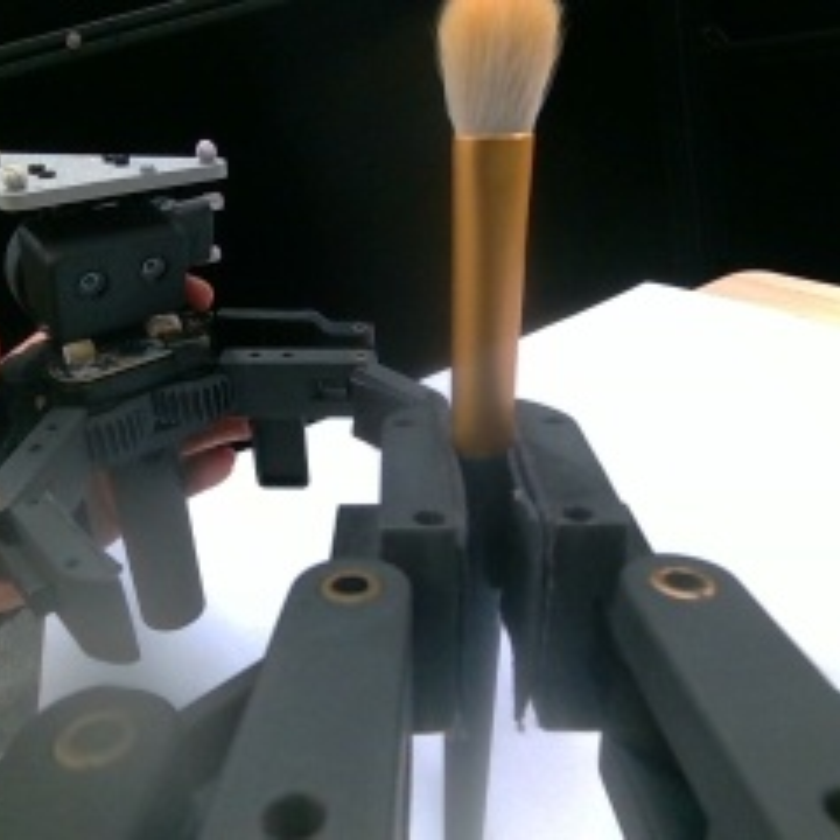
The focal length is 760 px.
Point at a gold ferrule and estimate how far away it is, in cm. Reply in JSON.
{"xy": [488, 159], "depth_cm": 8.0}
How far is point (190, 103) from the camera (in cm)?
110.2
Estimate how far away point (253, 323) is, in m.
0.240
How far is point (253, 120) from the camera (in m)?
1.144
